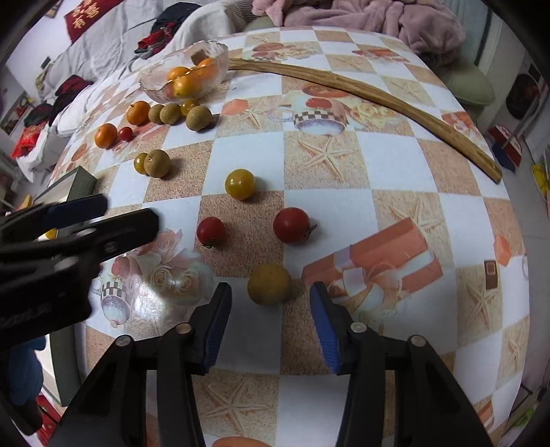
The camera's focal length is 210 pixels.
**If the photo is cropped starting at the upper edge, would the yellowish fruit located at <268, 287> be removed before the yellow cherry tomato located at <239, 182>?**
no

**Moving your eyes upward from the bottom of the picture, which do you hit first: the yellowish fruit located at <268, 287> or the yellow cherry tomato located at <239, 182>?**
the yellowish fruit

